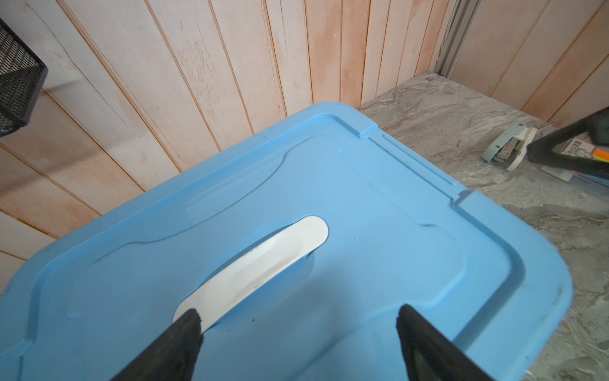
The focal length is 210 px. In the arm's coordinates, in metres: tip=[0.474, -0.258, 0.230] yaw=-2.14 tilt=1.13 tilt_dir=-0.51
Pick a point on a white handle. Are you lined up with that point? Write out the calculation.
White handle: at (260, 264)
Going straight down, the gripper lands at: (304, 332)
Error right in the image ≈ -0.029 m
Error up in the image ≈ 0.038 m
Image right, in the arm's axes = (cos(yaw), sin(yaw)) = (cos(-2.14), sin(-2.14)) = (-0.539, -0.842)
Image up, in the arm's axes = (-sin(yaw), cos(yaw)) = (0.842, -0.539)
Move = error right * image right + error up * image up = -0.029 * (-0.539, -0.842) + 0.038 * (0.842, -0.539) = (0.048, 0.004) m
New position = tip + move = (0.474, -0.258) + (0.048, 0.004) = (0.522, -0.254) m
Distance to move = sqrt(0.048^2 + 0.004^2) = 0.048 m
Lined up (within 0.02 m)? 0.048 >= 0.02, so no
